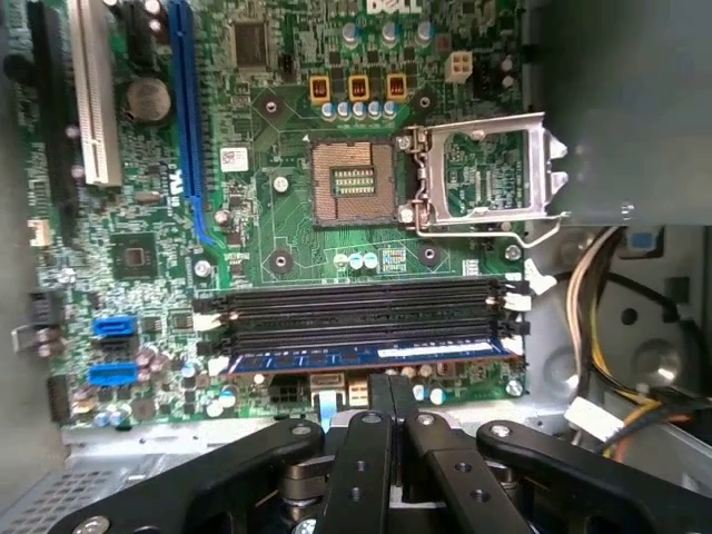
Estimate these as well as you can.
Judging from the image, how far is the processor socket located at [350, 179] from the end latch located at [514, 348]? Give it in millimeters. Return JSON. -> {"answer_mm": 114}
Check whether the distance from the camera to pixel [11, 407] is below 100 mm. Return JSON. -> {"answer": false}
Does the gap between the lens and the ram located at [367, 354] exceed 500 mm? Return JSON. -> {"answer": false}
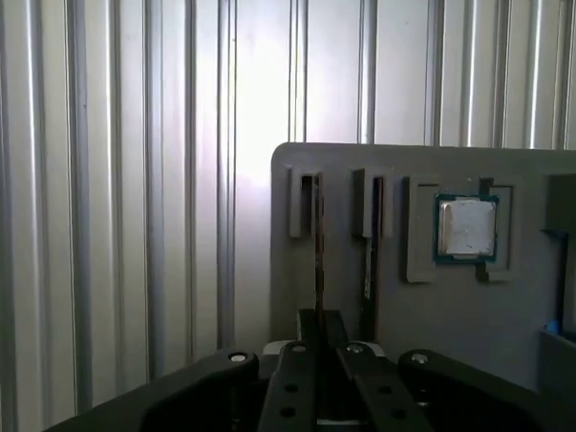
Judging from the image, how far is the gray holder located at [520, 313] from the slatted table located at [128, 179]? Give it in millimeters. Return JSON. -> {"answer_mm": 235}
Check whether the distance from the camera to pixel [472, 54] is below 500 mm. Return JSON. -> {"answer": true}
Does the gap between the lens and the slatted table located at [128, 179] exceed 88 mm? Return JSON. -> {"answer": true}
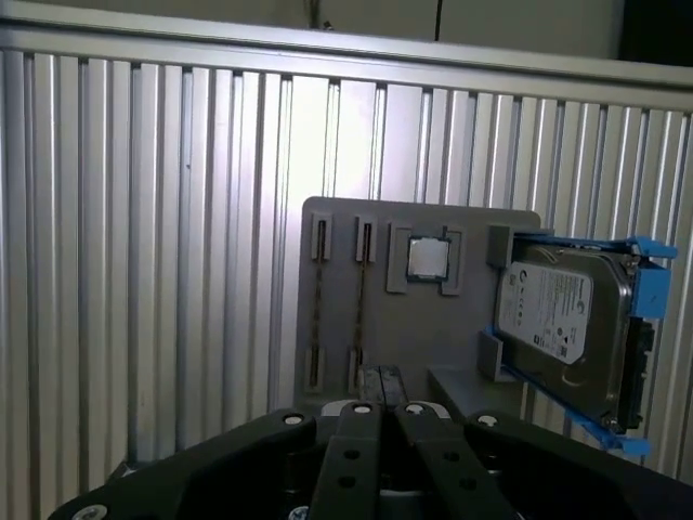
Judging from the image, how far is pixel [11, 163] from pixel [297, 92]? Give it in millimeters. Return JSON. -> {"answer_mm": 236}
Check whether the distance from the camera to pixel [535, 394] is below 900 mm. Return JSON. -> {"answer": true}
Does the gap between the lens and the ram located at [361, 309] exceed 270 mm? Return JSON. -> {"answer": true}
